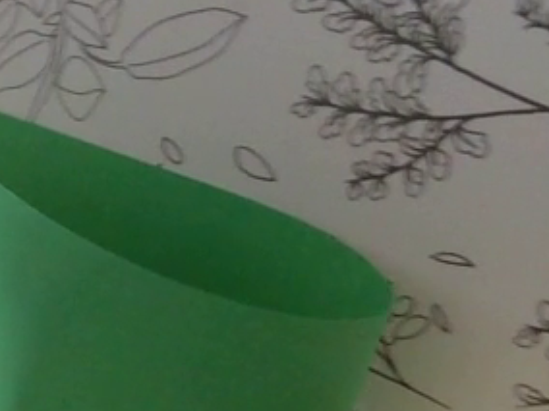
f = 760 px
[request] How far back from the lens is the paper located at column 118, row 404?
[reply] The depth is 8.9 cm.
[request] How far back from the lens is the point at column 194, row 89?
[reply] The depth is 10.9 cm.
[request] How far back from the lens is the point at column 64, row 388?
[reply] The depth is 9.1 cm.
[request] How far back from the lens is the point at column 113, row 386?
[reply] The depth is 8.9 cm.
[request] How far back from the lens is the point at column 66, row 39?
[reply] The depth is 11.6 cm.
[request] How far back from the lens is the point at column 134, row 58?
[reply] The depth is 11.2 cm.
